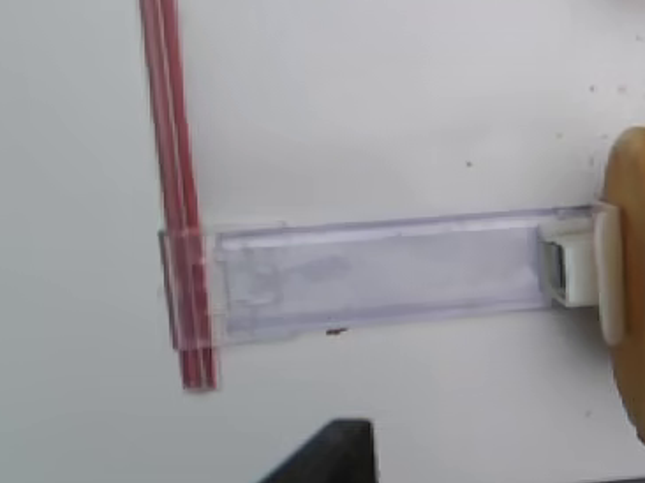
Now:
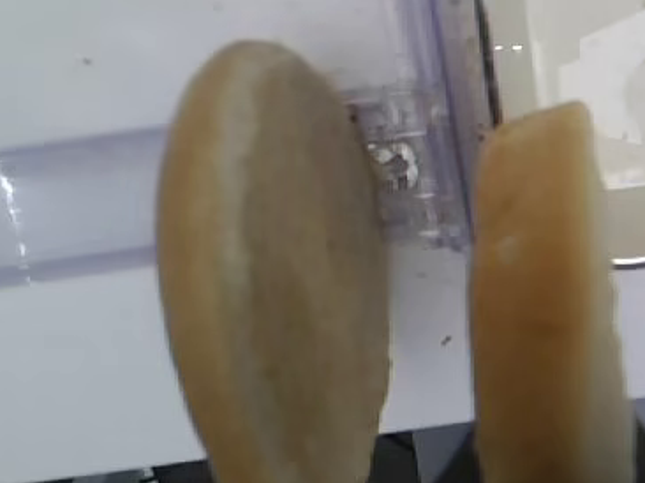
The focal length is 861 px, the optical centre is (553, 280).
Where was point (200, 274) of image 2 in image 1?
out of view
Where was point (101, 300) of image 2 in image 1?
[425, 347]
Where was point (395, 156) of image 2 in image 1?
out of view
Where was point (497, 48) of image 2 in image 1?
out of view
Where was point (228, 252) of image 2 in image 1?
out of view
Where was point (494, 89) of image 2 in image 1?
out of view
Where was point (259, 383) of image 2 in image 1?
out of view
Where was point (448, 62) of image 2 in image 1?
out of view
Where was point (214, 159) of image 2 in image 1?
out of view
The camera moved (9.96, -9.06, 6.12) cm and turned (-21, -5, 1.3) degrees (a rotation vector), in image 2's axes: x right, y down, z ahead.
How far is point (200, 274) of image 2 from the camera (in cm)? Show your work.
In image 1: out of view, so can't triangulate
Depth by eye ≈ 12.6 cm
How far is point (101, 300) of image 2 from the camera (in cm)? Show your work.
In image 1: (425, 347)
Lens distortion: small
Corrected for the turn = (425, 347) rotated by (21, 5, -1.3) degrees = (496, 27)
Parallax in x = 496 − 101 = 395 px
Pixels from centre = 496 − 553 = -57 px
Depth = (focal length × move right − pixels from centre × move ahead) / parallax = (861 × 9.96 − (-57) × 6.12) / 395 = (8575.56 − (-348.84)) / 395 = 8924.4 / 395 = 22.6 cm
